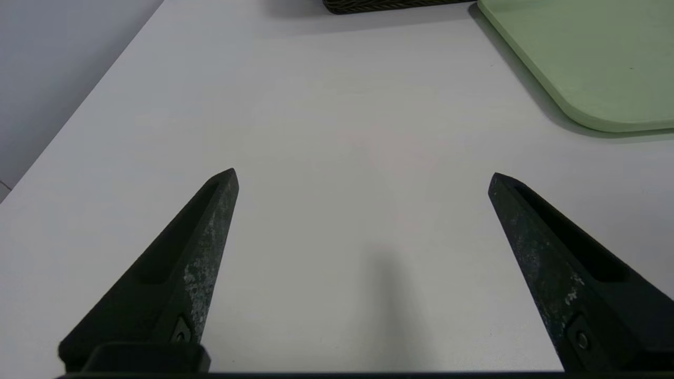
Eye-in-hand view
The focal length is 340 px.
z offset the flat green tray @ column 590, row 58 from the surface at column 573, row 292 - 8.6 in
greater camera distance (the surface at column 226, row 36, the surface at column 75, row 181) - the surface at column 226, row 36
estimated 3D distance, the surface at column 226, row 36 to the flat green tray @ column 590, row 58 - 14.9 in
